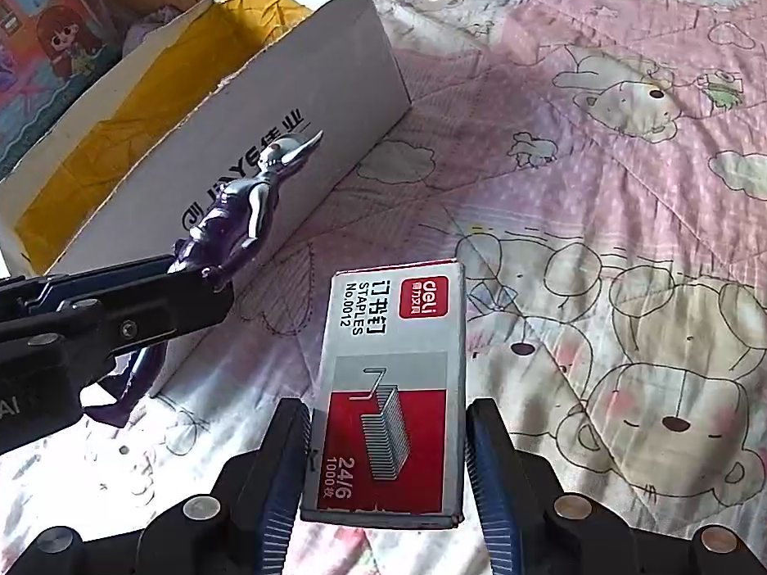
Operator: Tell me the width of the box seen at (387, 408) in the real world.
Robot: Roughly 1.4 inches
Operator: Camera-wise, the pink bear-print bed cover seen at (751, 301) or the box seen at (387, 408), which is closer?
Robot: The box
